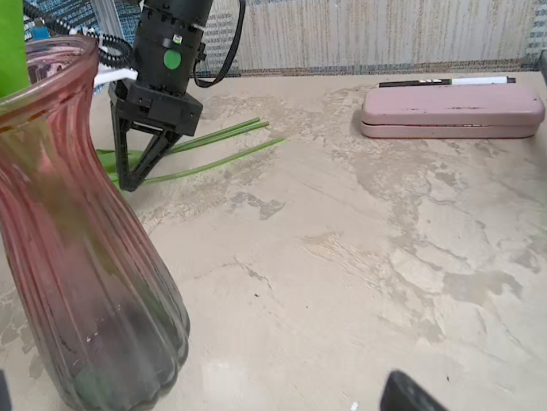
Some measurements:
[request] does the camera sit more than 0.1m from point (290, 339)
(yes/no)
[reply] Yes
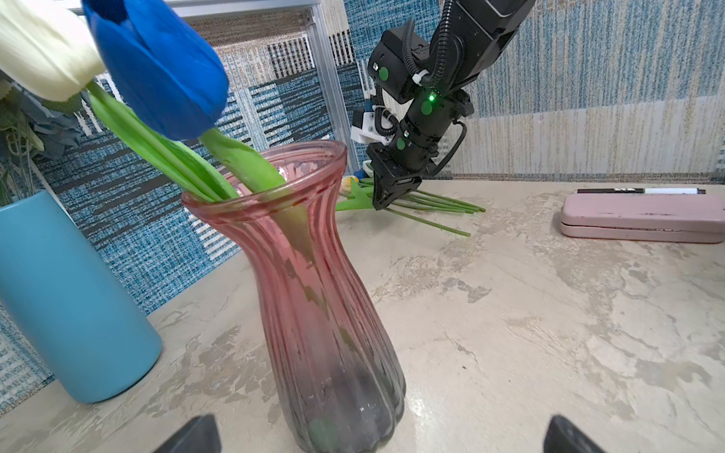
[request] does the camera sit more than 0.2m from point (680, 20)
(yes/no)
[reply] Yes
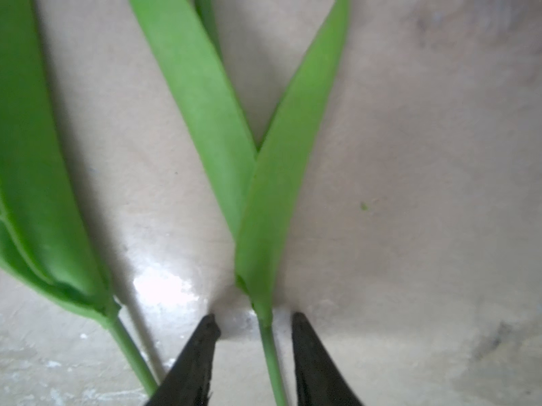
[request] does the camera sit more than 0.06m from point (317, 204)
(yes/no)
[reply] Yes
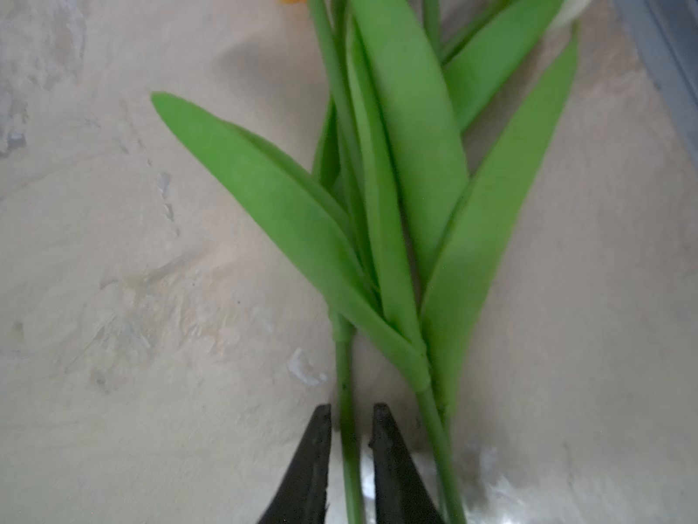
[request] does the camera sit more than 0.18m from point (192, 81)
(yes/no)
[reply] No
